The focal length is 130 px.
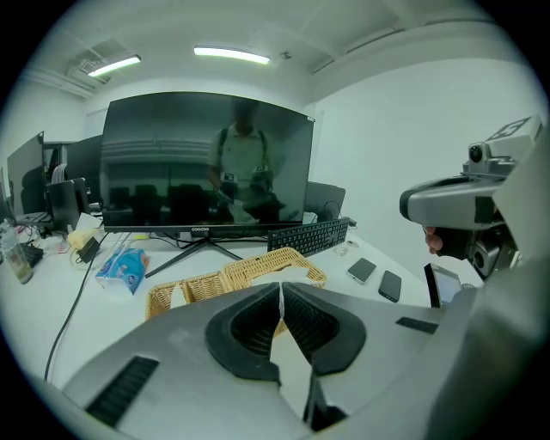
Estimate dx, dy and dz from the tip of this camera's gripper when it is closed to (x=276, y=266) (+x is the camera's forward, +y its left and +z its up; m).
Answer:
(0.142, 0.009, -0.043)

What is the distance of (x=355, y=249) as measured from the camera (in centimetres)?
54.9

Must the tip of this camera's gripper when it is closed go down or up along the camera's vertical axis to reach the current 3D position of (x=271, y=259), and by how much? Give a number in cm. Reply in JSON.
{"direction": "down", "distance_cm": 3.5}

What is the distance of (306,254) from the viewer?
445 mm

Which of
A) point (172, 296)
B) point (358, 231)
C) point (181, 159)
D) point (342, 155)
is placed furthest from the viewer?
point (342, 155)

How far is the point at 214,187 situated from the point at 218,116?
0.180 metres

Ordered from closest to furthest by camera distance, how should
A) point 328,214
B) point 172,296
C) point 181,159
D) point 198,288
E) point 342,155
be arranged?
1. point 172,296
2. point 198,288
3. point 181,159
4. point 328,214
5. point 342,155

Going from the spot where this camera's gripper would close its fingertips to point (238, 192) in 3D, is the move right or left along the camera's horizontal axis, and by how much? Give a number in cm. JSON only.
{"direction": "left", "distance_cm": 10.8}

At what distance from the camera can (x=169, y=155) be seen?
0.780ft

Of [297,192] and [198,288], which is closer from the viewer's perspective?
[198,288]

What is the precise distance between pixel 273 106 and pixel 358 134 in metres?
1.551

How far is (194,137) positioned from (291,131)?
25.8cm

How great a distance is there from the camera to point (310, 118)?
0.340 m

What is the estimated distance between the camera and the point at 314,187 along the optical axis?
510 millimetres

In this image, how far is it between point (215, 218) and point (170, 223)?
0.393 ft

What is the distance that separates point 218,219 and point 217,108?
0.285m

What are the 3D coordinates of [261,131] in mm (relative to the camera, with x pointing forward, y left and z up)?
(302, 40, 232)

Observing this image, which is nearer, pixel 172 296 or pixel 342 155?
pixel 172 296

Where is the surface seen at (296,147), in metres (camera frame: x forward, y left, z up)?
(0.349, -0.056, 0.209)

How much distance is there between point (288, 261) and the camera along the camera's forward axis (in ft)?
0.891

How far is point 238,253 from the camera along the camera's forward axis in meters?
0.424

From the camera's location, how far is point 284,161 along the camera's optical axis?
0.350 m

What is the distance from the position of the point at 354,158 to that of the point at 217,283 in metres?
1.753

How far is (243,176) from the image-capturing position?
12.63 inches

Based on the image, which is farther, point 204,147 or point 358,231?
point 358,231

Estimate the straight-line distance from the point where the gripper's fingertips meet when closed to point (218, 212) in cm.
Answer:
27.4

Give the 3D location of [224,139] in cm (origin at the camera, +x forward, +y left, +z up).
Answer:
(27.6, 12.7, 19.4)
